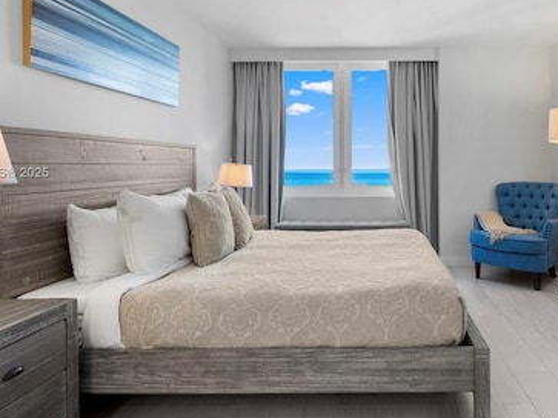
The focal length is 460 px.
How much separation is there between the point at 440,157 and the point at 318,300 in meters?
3.59

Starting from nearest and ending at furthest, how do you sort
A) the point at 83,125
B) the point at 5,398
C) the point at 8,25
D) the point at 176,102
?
the point at 5,398, the point at 8,25, the point at 83,125, the point at 176,102

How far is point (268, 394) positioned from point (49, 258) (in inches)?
50.4

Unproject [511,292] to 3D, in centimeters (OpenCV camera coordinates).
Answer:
(217, 79, 410)

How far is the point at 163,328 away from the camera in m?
2.17

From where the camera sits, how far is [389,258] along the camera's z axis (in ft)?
8.84

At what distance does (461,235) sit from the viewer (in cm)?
513

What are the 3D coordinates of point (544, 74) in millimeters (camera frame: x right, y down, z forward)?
(3049, -1538, 4797)

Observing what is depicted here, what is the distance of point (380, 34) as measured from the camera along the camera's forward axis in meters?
4.51

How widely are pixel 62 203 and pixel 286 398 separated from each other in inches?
60.6

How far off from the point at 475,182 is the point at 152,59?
3658 millimetres

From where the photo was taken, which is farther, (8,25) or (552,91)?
(552,91)

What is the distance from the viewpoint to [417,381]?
2005 mm

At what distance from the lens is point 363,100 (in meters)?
5.46

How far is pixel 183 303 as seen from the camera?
7.12 ft

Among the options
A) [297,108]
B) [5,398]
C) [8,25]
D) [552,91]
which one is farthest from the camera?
[297,108]

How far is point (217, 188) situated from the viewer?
3601 millimetres

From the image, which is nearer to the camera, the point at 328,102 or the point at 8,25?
the point at 8,25

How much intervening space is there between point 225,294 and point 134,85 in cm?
180

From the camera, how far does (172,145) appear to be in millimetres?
3847

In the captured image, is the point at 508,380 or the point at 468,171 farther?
the point at 468,171

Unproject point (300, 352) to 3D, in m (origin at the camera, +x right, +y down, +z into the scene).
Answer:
(0.11, 0.63, 2.08)

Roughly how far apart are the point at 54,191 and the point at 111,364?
3.06 ft
